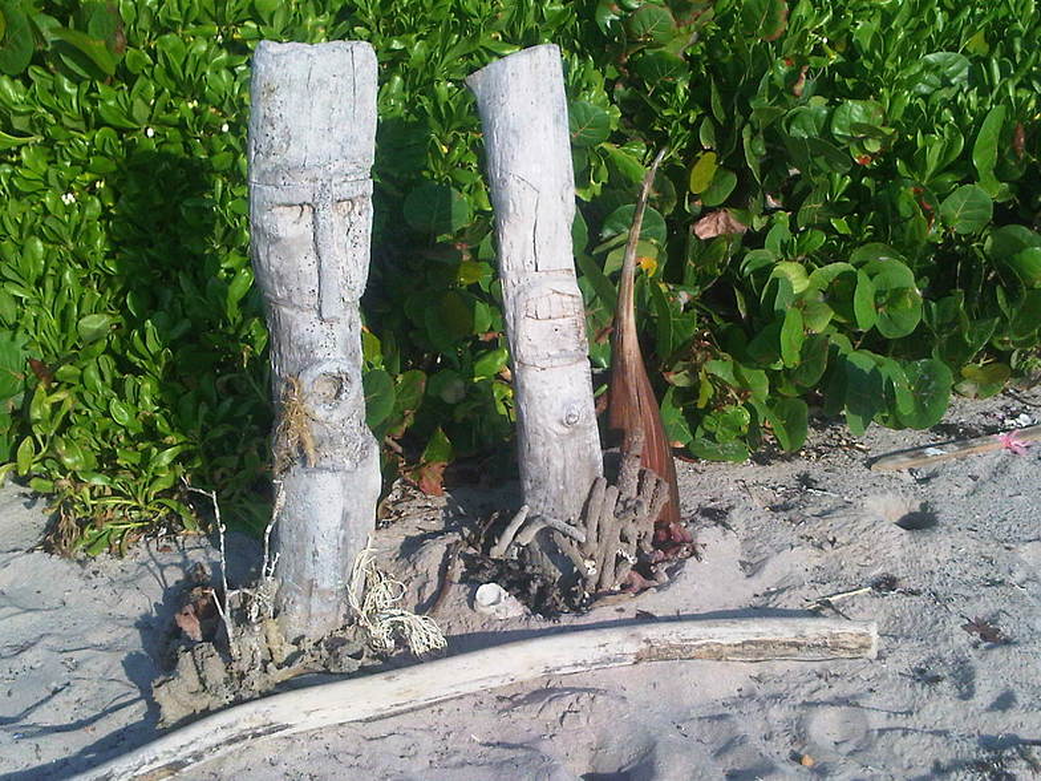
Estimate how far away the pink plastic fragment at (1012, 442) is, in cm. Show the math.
Endpoints: (998, 434), (1028, 448)
Physical size ~ 11.6 cm
Size in pixels = sqrt((1028 - 998)**2 + (448 - 434)**2) = 33 px
Focal length ~ 1080 px
Depth = focal length * physical size / size in pixels = 1080 * 11.6 / 33 = 379.6 cm
